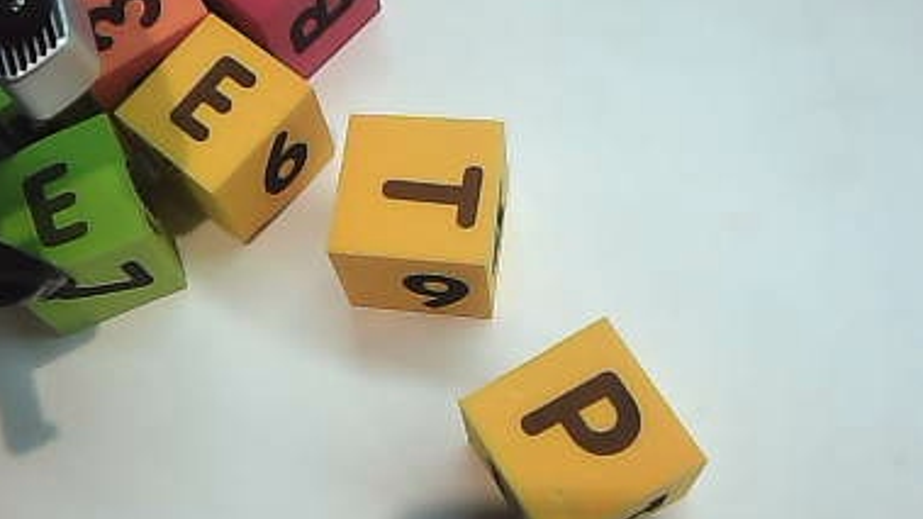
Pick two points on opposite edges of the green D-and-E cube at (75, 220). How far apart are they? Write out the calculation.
Real span ≈ 6.7 cm
Endpoints: (35, 142), (122, 311)
Apparent span = √((122 − 35)² + (311 − 142)²) = 190 px
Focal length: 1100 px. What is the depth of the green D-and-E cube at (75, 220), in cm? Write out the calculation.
Depth = focal length × real span / apparent span = 1100 × 6.7 / 190 = 38.8 cm
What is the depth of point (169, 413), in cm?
39.5
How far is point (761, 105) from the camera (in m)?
0.389
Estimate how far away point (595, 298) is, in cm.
37.8
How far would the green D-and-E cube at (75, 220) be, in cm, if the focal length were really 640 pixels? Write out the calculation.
Depth = focal length × real span / apparent span = 640 × 6.7 / 190 = 22.6 cm
